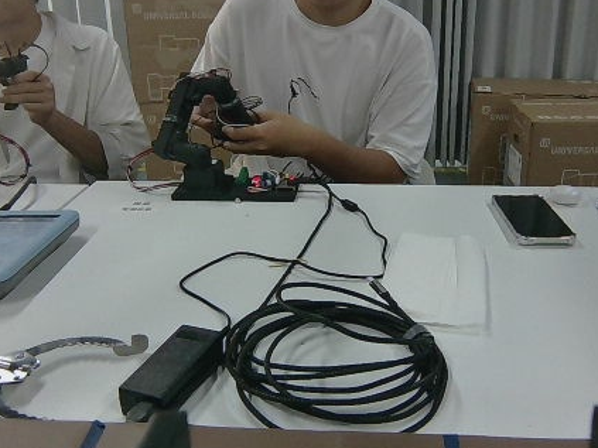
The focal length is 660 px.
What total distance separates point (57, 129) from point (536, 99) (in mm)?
2126

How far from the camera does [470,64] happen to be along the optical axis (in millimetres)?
3145

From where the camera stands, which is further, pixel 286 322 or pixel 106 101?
pixel 106 101

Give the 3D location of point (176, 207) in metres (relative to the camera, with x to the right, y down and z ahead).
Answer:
(-0.191, -0.027, 1.038)

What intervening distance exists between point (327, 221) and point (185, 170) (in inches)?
10.52

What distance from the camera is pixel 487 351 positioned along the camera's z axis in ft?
2.16

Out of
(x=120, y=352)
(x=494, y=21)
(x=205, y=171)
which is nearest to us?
(x=120, y=352)

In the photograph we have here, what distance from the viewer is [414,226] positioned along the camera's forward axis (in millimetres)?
939

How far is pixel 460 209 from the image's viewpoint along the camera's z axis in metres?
0.99

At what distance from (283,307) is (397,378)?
168 millimetres

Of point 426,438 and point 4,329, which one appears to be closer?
point 426,438

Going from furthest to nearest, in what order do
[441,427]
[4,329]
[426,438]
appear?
[4,329]
[441,427]
[426,438]

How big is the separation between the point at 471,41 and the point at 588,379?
275.0 centimetres

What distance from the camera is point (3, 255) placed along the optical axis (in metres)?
0.82

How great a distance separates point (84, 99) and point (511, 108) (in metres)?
1.94

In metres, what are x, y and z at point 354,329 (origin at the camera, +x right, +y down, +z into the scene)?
(0.058, 0.111, 0.696)

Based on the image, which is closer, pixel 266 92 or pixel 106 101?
pixel 266 92

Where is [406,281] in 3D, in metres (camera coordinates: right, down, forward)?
(0.129, 0.070, 0.788)

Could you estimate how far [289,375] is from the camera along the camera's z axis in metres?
0.61

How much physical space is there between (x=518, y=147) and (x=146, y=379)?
232.1cm

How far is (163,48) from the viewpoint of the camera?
2.80m

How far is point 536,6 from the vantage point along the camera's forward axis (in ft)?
9.92

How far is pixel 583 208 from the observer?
98.1 centimetres
